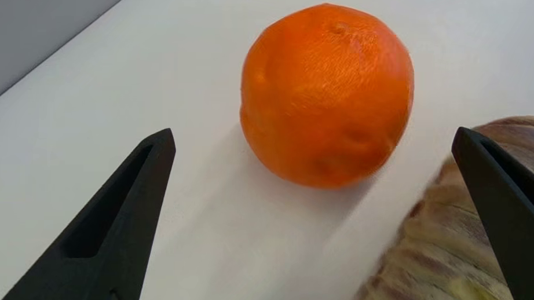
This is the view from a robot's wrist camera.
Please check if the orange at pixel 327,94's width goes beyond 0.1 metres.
No.
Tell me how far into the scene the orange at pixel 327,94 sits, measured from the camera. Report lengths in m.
0.132
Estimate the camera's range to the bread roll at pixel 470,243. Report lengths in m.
0.142
